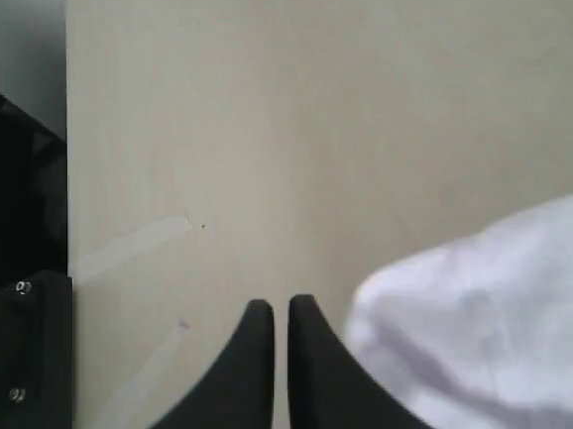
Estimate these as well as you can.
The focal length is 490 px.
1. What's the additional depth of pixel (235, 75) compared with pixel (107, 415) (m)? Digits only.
0.100
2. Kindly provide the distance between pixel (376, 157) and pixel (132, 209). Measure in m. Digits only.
0.192
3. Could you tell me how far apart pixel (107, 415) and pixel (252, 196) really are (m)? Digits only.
0.167
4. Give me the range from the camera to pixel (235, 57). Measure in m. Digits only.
0.419
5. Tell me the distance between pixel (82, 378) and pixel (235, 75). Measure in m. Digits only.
0.257
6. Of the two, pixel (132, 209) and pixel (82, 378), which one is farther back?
pixel (132, 209)
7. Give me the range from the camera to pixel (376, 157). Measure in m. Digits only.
0.324
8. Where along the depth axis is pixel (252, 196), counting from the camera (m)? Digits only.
0.346
